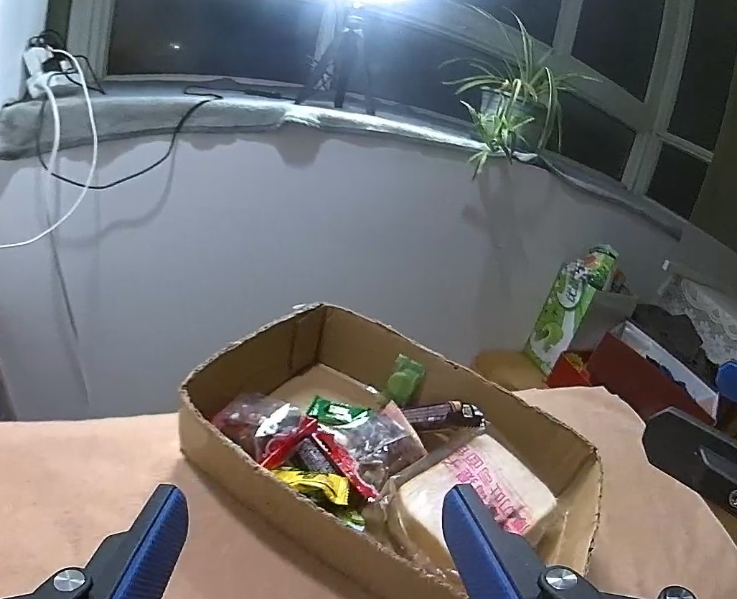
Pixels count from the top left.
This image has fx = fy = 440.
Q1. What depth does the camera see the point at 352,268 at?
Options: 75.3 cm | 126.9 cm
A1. 75.3 cm

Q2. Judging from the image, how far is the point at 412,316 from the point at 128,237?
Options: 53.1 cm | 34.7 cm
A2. 53.1 cm

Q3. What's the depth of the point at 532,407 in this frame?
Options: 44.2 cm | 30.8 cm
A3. 30.8 cm

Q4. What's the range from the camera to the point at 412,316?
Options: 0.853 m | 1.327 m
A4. 0.853 m

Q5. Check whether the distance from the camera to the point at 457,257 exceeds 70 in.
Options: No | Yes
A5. No

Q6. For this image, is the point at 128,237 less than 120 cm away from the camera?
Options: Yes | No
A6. Yes

